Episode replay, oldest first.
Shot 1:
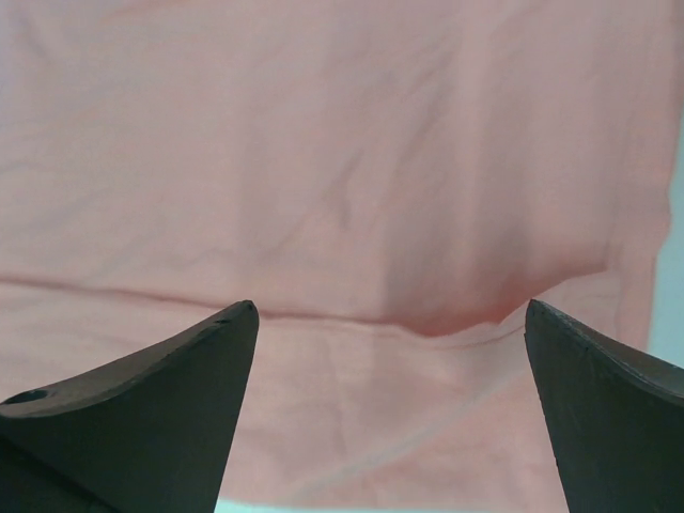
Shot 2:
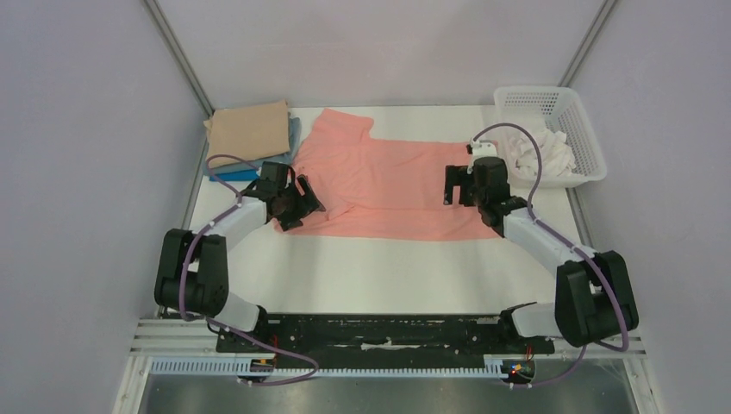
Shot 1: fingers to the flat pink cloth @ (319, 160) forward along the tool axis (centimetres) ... 11.5
